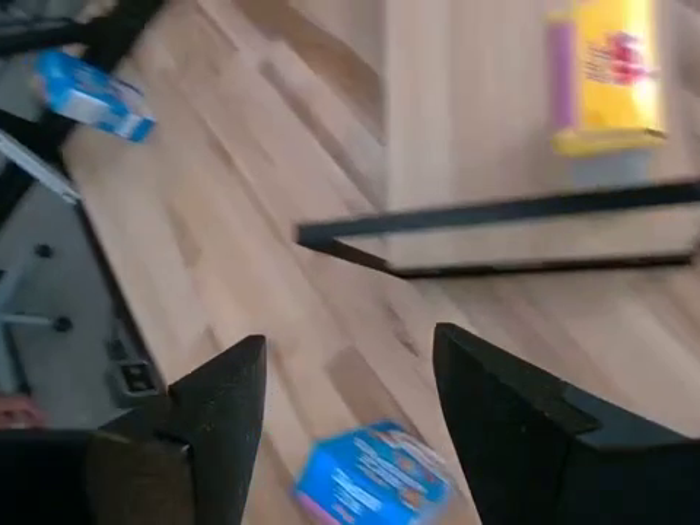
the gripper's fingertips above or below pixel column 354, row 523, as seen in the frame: above
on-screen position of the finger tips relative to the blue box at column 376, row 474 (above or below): above
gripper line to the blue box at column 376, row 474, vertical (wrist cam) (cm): down 17.7
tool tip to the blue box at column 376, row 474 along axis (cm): 14.0
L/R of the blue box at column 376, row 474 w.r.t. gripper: right
